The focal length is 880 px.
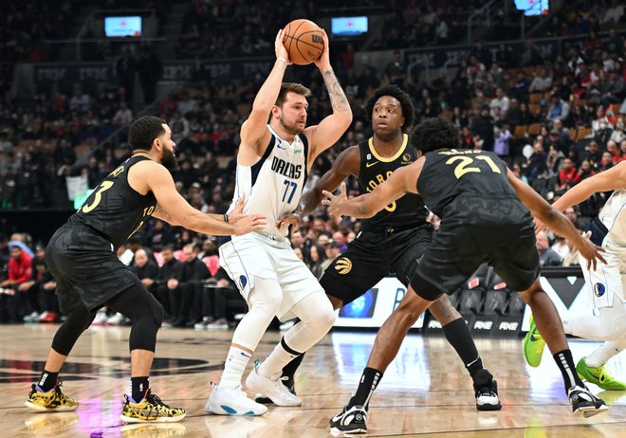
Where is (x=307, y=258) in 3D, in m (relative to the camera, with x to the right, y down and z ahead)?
(-0.09, 0.69, 15.40)

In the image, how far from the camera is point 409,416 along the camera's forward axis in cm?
595

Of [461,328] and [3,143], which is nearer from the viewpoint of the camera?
[461,328]

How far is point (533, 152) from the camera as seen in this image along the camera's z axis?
18.1 metres

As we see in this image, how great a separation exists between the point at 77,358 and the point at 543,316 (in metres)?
6.23

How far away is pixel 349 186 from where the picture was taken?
64.5ft

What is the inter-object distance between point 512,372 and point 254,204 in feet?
12.1

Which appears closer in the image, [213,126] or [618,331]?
[618,331]

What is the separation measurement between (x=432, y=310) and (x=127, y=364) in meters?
4.19

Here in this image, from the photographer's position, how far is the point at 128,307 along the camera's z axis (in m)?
5.96

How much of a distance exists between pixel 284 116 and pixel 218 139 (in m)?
18.7

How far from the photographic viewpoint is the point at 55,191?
23438 mm

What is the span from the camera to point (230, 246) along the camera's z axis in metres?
6.36

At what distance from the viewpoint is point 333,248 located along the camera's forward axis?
14875mm

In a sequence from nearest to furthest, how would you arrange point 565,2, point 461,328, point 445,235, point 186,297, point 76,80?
point 445,235
point 461,328
point 186,297
point 565,2
point 76,80

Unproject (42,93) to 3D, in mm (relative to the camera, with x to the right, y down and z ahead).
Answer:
(-9043, -4197, 29359)

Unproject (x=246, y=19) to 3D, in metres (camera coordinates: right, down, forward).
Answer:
(-2.34, -6.99, 30.77)

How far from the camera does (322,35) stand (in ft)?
21.9

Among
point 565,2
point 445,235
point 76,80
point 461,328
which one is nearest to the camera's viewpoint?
point 445,235

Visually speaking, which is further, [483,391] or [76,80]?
[76,80]

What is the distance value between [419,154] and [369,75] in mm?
19266

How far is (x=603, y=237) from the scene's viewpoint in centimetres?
779

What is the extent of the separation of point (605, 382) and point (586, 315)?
582mm
